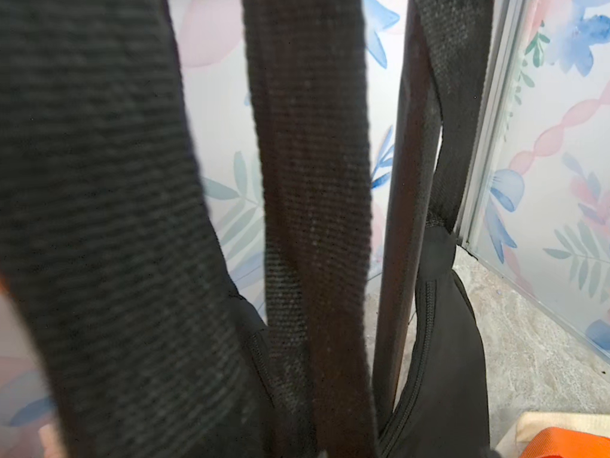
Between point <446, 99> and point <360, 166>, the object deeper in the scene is point <446, 99>.
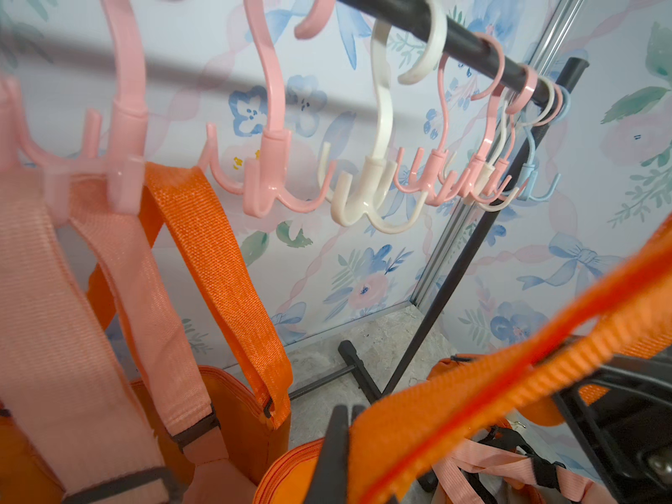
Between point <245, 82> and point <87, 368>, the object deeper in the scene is point <245, 82>.
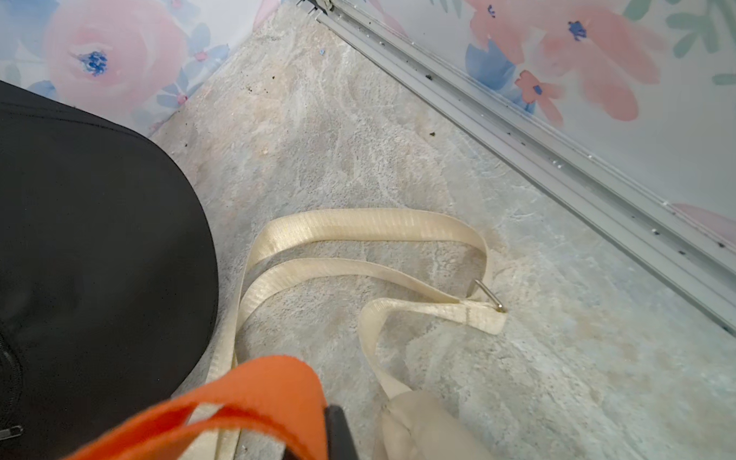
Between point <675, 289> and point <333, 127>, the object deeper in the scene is point <333, 127>.
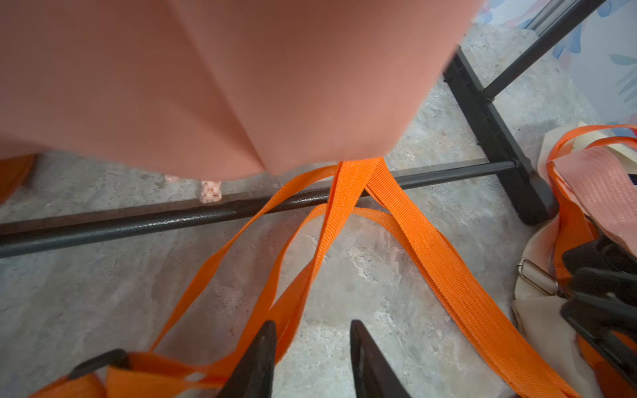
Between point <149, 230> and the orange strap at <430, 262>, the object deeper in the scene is the orange strap at <430, 262>.
